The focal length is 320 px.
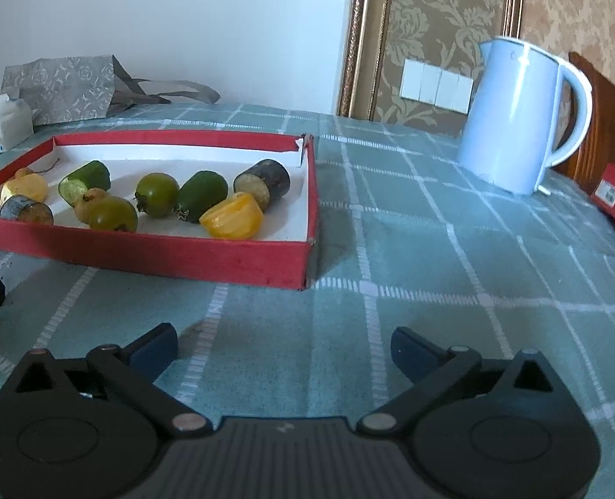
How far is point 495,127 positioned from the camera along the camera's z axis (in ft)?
1.309

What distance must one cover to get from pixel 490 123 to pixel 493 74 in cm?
8.1

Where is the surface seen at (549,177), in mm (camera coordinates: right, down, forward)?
(535, -156, 552)

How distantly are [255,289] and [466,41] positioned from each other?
72.8 centimetres

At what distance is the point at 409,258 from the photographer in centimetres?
23.7

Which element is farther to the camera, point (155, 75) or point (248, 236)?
point (155, 75)

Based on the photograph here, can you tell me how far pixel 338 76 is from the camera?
0.651 metres

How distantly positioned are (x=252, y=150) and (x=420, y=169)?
0.221 meters

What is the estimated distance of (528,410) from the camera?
0.052m

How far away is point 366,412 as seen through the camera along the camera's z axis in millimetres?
133

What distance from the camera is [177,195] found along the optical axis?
0.750 ft

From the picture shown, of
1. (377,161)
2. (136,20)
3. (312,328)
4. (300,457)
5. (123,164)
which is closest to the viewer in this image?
(300,457)

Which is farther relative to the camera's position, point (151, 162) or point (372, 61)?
point (372, 61)

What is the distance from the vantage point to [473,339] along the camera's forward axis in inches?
6.93

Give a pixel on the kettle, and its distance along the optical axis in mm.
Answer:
(516, 118), 376 mm

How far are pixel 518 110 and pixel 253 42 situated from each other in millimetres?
588

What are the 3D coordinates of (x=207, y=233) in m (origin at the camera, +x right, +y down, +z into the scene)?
(-0.072, -0.011, 0.224)

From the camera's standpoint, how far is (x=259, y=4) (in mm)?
589
